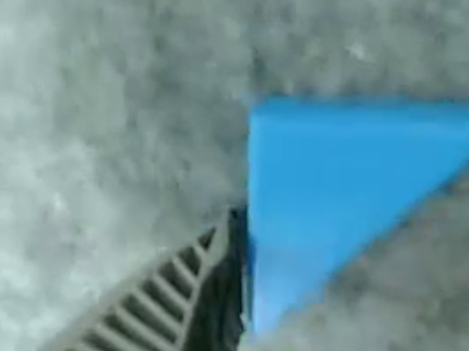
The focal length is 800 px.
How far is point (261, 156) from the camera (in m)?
0.10
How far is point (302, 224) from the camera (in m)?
0.11
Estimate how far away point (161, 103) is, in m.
0.11
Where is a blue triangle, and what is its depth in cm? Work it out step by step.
Location: (337, 170)
Opposite edges: (278, 99), (387, 229)
Span in pixels = √((387 − 278)² + (229 − 99)²) = 170 px
Real span ≈ 2.3 cm
Distance = focal length × real span / span in pixels = 800 × 2.3 / 170 = 10.8 cm
